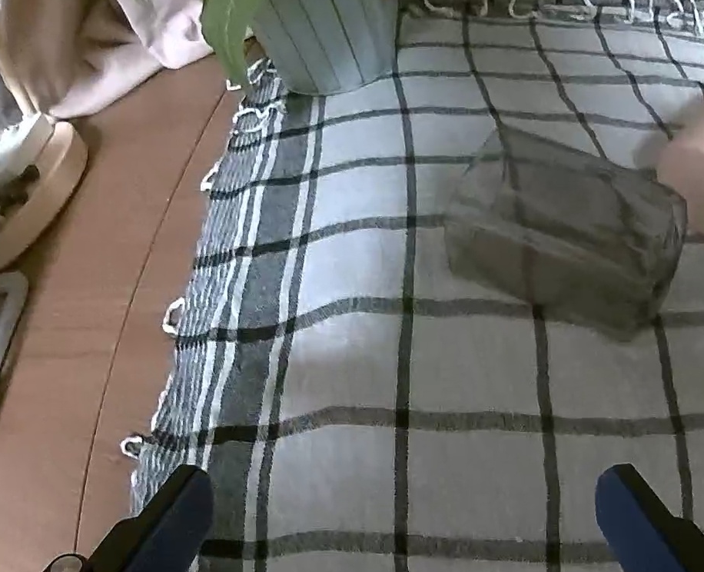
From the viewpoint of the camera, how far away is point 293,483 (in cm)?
18.6

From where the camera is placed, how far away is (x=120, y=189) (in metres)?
0.352

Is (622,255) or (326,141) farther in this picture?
(326,141)

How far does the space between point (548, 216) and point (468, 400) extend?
3.24 inches

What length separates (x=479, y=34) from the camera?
36.1cm

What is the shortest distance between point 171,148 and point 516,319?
1.005 feet

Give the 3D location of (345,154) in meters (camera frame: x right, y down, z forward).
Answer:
(-0.005, -0.084, 0.295)

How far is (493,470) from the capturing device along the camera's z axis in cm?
17.1

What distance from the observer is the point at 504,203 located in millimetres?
178

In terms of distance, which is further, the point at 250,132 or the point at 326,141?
the point at 250,132

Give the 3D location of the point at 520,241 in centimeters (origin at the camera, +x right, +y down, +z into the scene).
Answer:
(6.4, -1.8, 17.2)

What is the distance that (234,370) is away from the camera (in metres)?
0.223

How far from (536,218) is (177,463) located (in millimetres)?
192

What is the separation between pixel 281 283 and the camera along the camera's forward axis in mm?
245

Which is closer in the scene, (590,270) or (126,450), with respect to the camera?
(590,270)

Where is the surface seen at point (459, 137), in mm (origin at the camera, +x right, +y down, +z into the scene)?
(65, -95, 283)

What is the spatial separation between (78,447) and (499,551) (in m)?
0.226

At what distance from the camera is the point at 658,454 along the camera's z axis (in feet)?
0.509

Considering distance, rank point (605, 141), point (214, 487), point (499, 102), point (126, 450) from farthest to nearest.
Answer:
point (499, 102), point (605, 141), point (126, 450), point (214, 487)

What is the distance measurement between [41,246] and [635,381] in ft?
1.423

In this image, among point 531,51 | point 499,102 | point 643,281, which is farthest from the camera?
point 531,51

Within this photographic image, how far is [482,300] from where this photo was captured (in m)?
0.213

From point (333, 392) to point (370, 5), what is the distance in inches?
10.07
